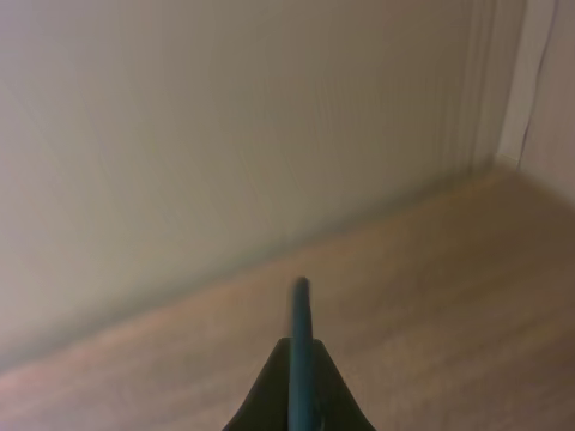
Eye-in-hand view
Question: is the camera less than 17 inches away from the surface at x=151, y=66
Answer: Yes.

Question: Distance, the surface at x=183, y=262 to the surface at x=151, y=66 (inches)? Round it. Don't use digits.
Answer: Eight inches.

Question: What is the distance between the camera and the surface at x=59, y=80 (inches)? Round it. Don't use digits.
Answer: Eleven inches.

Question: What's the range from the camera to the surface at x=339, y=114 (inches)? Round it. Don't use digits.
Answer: Fourteen inches.

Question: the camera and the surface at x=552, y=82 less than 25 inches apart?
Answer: Yes.

